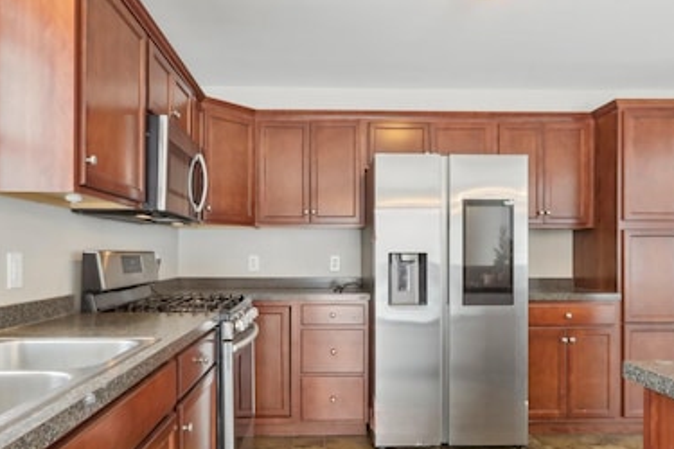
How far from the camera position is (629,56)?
11.0 feet

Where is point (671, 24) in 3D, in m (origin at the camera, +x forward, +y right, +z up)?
(2.93, 1.90, 1.13)

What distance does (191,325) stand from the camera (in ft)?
5.74

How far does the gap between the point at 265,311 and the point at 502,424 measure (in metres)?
1.61

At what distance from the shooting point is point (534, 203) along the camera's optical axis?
359cm

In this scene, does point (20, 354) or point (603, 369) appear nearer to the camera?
point (20, 354)

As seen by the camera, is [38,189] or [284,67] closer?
[38,189]

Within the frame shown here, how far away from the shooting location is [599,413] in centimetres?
319

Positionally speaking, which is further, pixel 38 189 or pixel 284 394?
pixel 284 394

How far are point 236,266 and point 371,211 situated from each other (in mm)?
1245

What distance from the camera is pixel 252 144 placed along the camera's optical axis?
352 cm

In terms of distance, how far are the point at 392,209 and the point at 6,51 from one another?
6.73ft

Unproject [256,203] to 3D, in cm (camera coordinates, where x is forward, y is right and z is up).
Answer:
(352, -58, 14)

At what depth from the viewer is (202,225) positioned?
3.54m

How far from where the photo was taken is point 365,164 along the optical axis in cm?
355

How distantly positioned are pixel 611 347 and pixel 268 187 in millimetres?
2537

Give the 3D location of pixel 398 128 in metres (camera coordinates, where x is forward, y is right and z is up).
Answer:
(3.58, 0.43, 0.67)

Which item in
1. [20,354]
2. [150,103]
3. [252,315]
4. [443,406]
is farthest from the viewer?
[443,406]

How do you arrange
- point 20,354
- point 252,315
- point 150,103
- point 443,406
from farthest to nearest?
point 443,406 → point 252,315 → point 150,103 → point 20,354

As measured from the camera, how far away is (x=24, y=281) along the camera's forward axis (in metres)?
1.73

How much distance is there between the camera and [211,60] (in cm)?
335

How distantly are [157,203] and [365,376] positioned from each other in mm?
1780

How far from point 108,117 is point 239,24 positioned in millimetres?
1432
